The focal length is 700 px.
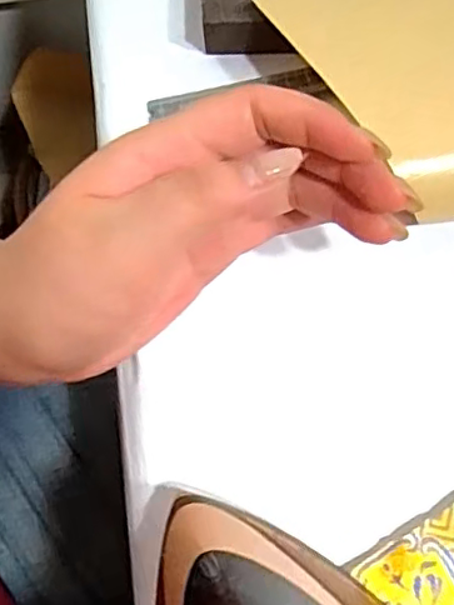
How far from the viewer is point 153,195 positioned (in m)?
0.214

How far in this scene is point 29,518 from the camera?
1.426ft

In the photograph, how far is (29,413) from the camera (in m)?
0.441

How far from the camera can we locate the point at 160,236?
214mm

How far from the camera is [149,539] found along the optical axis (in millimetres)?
276

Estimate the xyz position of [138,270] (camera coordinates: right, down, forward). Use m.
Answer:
(-0.027, -0.010, 0.218)

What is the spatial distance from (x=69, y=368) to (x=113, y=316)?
0.034 metres

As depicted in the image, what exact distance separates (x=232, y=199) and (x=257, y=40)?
13.1cm

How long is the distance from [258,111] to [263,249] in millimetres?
77

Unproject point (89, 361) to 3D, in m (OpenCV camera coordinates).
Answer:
(-0.048, 0.020, 0.251)

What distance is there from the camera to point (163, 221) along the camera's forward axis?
0.694 ft

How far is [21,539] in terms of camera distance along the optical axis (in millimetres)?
431

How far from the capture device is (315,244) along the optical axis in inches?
11.84

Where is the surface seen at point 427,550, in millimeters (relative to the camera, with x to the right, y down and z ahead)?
(74, 90, 262)

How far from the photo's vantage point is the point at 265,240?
0.294 metres

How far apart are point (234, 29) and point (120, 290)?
0.151 meters

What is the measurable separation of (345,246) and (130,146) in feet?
0.380

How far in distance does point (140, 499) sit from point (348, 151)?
0.503ft
